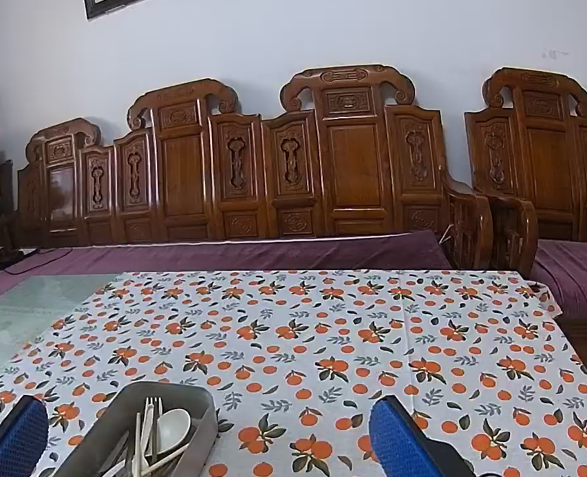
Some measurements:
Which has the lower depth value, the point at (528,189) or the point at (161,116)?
the point at (528,189)

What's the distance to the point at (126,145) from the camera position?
The depth is 169 cm.

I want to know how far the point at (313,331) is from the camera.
Depth: 65 cm.

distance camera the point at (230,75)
Close to 158 cm.

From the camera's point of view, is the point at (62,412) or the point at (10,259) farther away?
The point at (10,259) is the farther one.

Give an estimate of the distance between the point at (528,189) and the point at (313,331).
About 119 cm.

